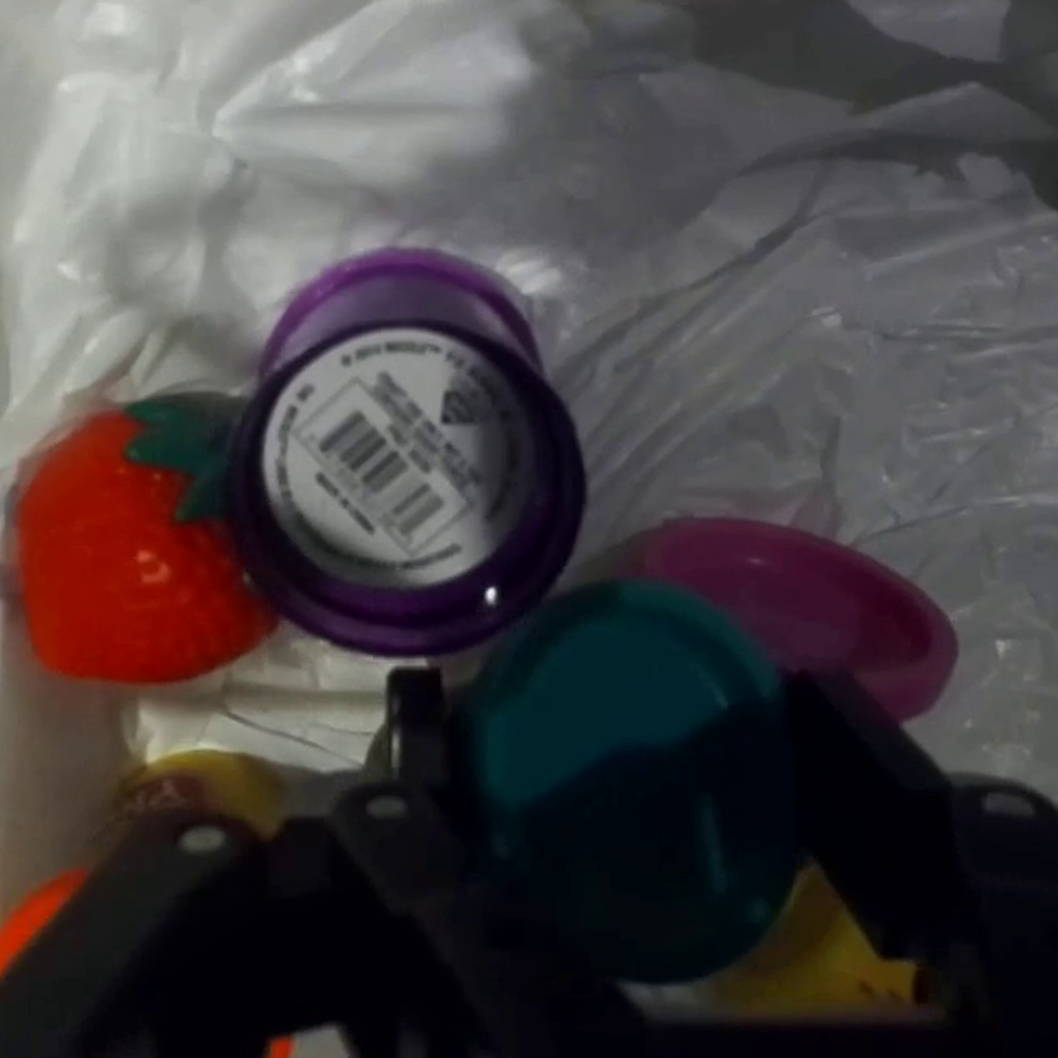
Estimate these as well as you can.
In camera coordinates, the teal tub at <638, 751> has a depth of 15cm.
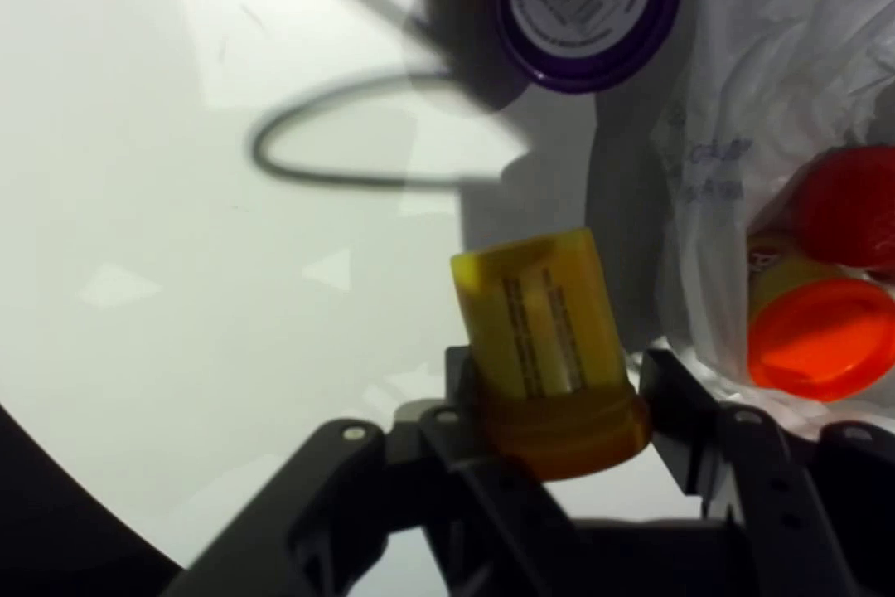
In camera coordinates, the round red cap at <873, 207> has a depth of 21cm.
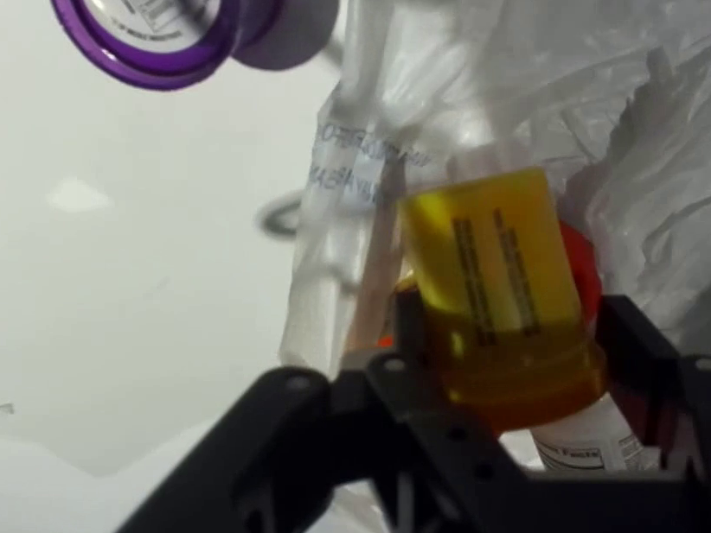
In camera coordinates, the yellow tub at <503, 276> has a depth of 15cm.
